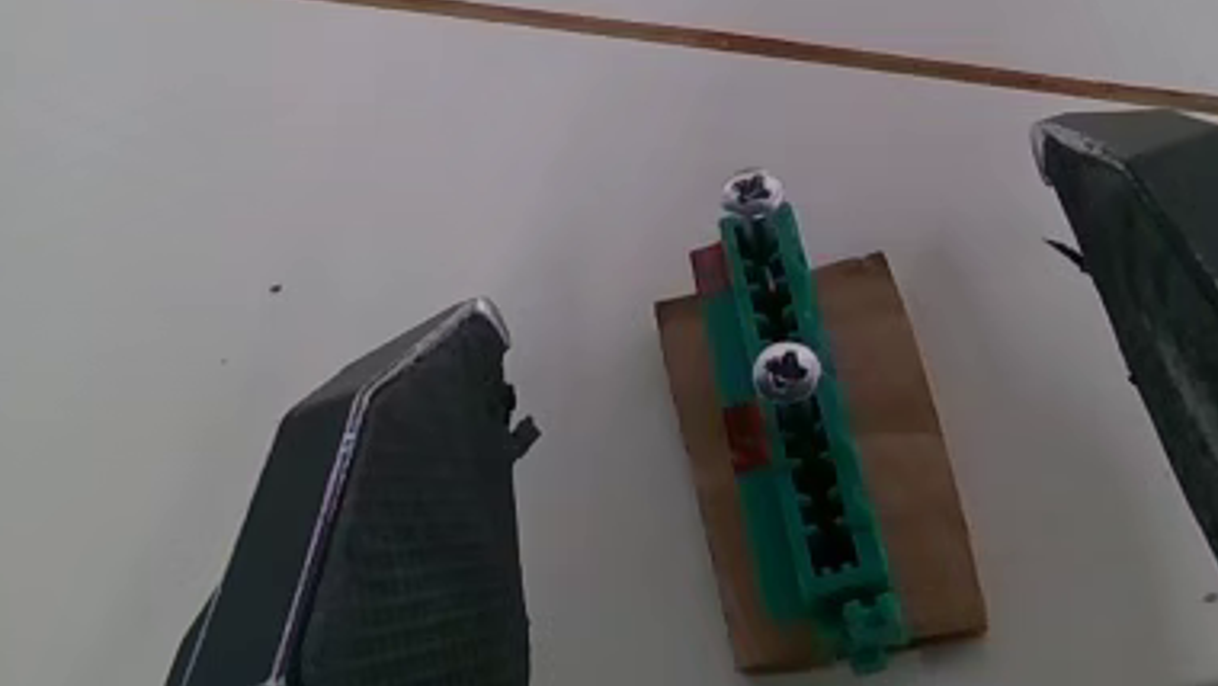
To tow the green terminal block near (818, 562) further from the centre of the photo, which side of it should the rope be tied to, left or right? right
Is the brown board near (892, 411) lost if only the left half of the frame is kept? yes
